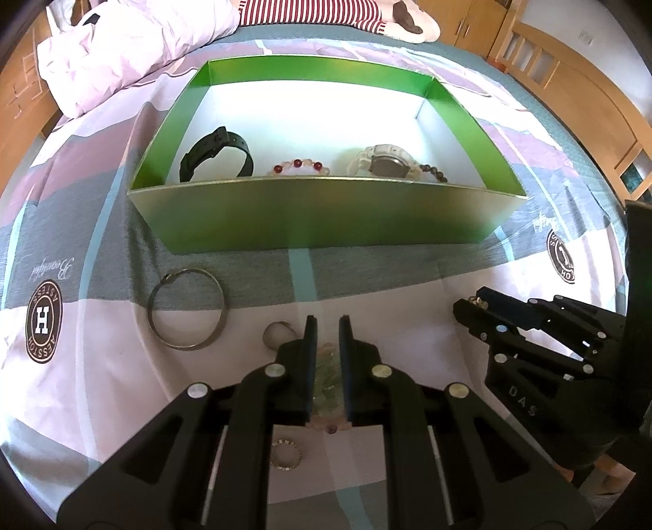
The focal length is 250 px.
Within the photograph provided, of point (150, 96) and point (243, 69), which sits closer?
point (243, 69)

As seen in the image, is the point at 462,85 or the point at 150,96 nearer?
the point at 150,96

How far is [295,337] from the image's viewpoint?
152 millimetres

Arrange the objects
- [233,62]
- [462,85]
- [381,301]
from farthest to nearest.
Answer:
[462,85]
[233,62]
[381,301]

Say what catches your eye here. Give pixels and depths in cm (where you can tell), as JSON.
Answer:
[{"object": "large metal bangle", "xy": [186, 308]}, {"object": "small ring", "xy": [278, 334]}, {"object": "red-and-white bead bracelet", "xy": [298, 164]}, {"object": "pale watch", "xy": [385, 164], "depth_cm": 19.8}, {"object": "dark bead bracelet", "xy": [434, 171]}, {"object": "black watch", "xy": [215, 157]}]

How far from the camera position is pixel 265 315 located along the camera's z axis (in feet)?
0.51

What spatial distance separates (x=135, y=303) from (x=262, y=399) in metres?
0.13

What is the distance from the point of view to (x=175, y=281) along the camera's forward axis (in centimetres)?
15.4

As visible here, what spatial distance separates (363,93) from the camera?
0.25m

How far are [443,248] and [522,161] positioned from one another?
31.6 centimetres

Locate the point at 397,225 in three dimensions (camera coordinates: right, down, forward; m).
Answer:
(0.049, -0.024, 0.166)

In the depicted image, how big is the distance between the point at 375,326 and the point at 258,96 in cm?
27.2

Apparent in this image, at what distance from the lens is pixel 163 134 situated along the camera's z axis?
0.431 feet

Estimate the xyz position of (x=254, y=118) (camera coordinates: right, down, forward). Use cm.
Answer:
(-8.2, -16.0, 24.5)

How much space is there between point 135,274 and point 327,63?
0.907 feet

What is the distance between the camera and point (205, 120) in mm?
215

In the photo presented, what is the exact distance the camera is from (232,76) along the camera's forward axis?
209 millimetres

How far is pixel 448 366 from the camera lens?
0.502ft
